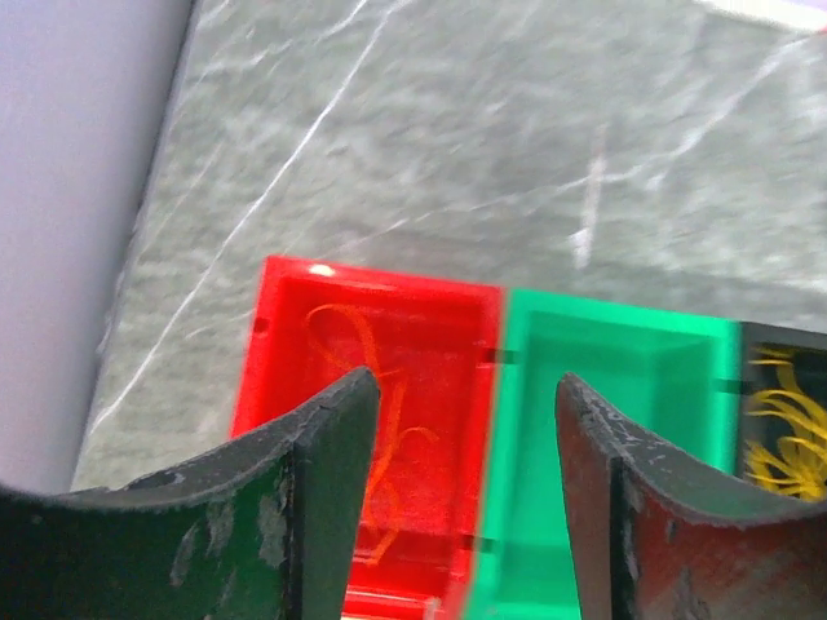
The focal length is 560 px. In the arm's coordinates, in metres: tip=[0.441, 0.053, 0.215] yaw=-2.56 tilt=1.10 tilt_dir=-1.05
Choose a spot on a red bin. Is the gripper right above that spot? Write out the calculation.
Red bin: pixel (292, 323)
Spot straight below the gripper: (442, 409)
Error right in the image ≈ -0.082 m
Error up in the image ≈ 0.042 m
Image right, in the arm's axes = (cos(yaw), sin(yaw)) = (cos(-2.56), sin(-2.56)) = (-0.836, -0.549)
Image up, in the arm's axes = (-sin(yaw), cos(yaw)) = (0.549, -0.836)
Move = error right × image right + error up × image up = -0.082 × (-0.836, -0.549) + 0.042 × (0.549, -0.836) = (0.092, 0.010) m
Goal = tip + move = (0.441, 0.053) + (0.092, 0.010) = (0.533, 0.063) m
Length of the move = √(0.092² + 0.010²) = 0.093 m
Lined up (within 0.02 m)? 0.093 ≥ 0.02, so no
